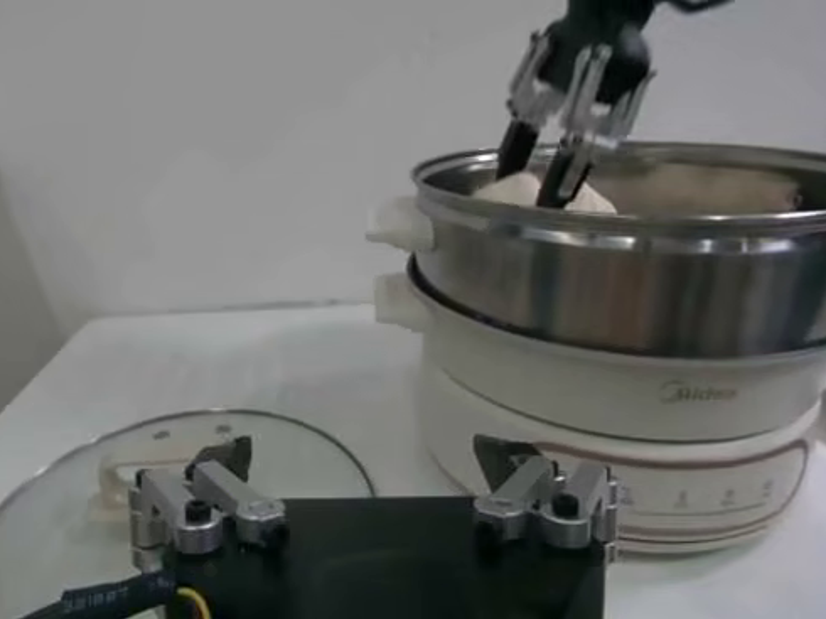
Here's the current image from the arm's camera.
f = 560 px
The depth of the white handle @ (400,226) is 37.0 centimeters.
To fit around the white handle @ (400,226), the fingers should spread 4.3 centimeters.
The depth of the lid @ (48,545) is 37.9 centimeters.
